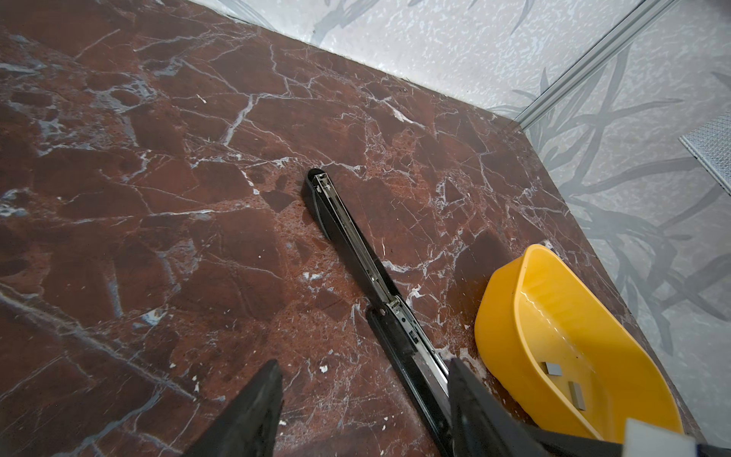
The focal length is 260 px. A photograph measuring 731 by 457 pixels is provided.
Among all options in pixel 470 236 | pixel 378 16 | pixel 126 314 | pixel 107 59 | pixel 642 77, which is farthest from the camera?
pixel 642 77

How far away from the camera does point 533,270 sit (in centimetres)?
33.1

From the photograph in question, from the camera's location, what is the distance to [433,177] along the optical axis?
15.42 inches

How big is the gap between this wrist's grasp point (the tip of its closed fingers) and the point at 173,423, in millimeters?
142

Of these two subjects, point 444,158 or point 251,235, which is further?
point 444,158

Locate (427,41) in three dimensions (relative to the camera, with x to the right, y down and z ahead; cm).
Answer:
(11.9, -32.7, 48.3)

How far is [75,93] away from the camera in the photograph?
211mm

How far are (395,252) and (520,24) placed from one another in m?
0.526

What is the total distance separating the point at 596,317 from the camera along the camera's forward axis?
323 mm

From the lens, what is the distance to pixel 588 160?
2.022 ft

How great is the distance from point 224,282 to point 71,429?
0.327 ft

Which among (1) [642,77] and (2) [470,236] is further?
(1) [642,77]

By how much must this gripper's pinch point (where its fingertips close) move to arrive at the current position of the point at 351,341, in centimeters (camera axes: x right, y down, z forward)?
(-1.0, 4.2, 13.0)

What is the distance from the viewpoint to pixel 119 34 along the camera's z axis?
253mm

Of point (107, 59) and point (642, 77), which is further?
point (642, 77)

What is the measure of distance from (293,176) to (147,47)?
7.41 inches

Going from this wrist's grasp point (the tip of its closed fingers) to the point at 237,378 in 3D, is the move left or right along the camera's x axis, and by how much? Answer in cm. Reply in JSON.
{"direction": "left", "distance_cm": 8.7}

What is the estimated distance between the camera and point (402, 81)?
18.97 inches

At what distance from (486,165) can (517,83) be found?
294 millimetres

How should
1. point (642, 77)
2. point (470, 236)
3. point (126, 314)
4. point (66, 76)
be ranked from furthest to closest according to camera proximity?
1. point (642, 77)
2. point (470, 236)
3. point (66, 76)
4. point (126, 314)

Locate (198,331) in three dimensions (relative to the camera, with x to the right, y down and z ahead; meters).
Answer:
(-0.116, 0.068, 0.179)

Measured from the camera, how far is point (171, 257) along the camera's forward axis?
7.51 inches

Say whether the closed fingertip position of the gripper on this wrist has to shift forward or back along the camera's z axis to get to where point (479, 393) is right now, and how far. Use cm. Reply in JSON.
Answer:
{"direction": "back", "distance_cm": 2.0}

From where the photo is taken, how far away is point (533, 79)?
630mm

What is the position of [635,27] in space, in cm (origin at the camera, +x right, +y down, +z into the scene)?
(56.5, -39.0, 53.4)

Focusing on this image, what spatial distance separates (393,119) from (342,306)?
0.298 metres

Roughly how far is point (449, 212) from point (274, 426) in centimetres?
33.2
